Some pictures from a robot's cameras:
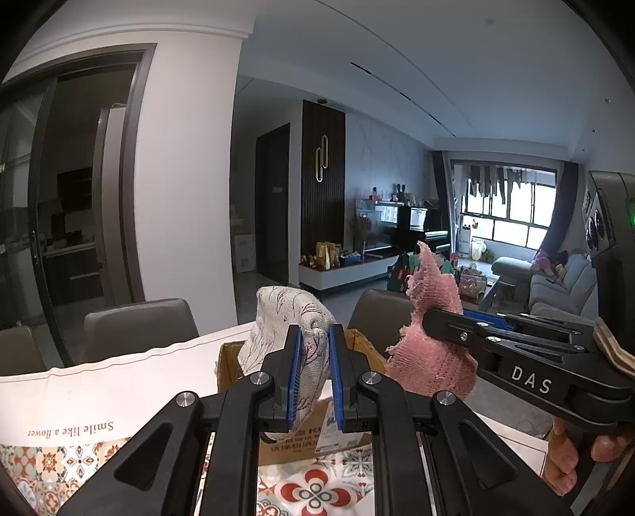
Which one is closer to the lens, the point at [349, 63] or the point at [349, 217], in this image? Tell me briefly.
The closer one is the point at [349, 63].
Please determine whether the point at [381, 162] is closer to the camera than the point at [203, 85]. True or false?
False.
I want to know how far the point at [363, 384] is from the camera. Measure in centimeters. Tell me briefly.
Roughly 8 cm from the viewpoint.
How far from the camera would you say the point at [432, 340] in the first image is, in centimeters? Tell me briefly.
Around 14 cm.
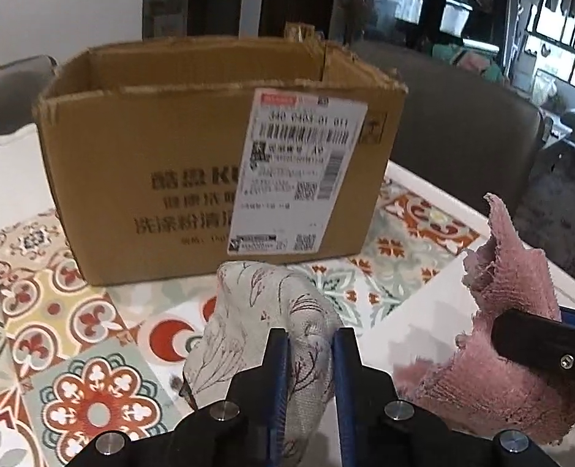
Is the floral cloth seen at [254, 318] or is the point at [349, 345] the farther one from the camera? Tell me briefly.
I think the floral cloth seen at [254, 318].
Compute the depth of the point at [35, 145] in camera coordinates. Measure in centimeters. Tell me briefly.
About 45 cm from the camera.
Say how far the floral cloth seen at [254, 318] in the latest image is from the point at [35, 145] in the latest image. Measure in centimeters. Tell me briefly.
I'd say 49 cm.
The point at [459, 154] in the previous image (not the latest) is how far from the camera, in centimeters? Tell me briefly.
Approximately 384 cm.
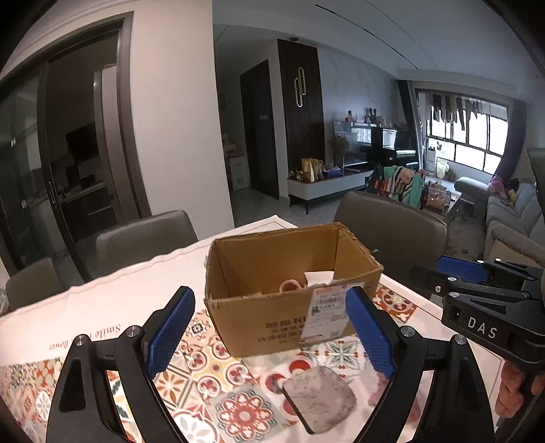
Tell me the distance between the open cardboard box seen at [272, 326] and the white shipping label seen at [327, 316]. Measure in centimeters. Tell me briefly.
8 cm
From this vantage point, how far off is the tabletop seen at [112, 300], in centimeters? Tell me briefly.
It's roughly 42 cm from the lens.
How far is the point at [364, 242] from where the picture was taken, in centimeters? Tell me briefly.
The camera is 56 cm from the point at [364, 242].
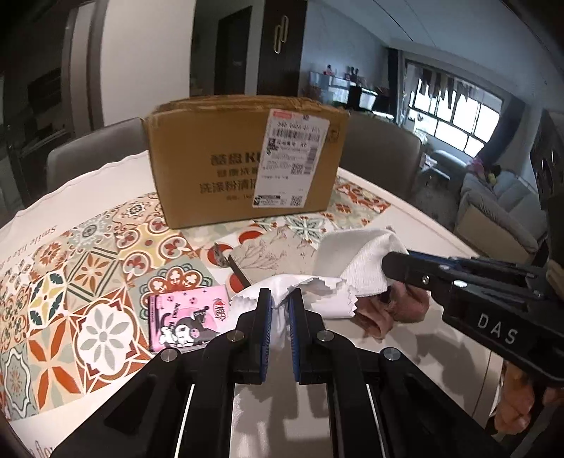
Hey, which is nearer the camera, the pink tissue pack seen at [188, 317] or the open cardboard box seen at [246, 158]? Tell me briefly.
That would be the pink tissue pack.
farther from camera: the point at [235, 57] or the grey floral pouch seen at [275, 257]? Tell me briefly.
The point at [235, 57] is farther.
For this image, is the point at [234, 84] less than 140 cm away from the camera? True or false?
False.
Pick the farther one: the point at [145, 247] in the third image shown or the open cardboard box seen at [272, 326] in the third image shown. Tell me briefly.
The point at [145, 247] in the third image shown, I'd say.
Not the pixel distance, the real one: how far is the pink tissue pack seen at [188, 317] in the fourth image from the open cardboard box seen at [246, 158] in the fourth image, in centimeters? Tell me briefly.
It comes to 17 cm.
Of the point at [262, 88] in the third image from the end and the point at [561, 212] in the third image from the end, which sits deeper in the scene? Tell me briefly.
I'd go with the point at [561, 212] in the third image from the end.
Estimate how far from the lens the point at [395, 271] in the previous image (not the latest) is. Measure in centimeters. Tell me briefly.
Approximately 48 cm.
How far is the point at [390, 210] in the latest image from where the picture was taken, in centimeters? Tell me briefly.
36 cm.
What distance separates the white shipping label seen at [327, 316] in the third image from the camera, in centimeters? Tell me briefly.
Somewhere near 27 cm.
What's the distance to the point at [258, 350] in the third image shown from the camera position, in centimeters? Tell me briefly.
Somewhere near 29 cm.
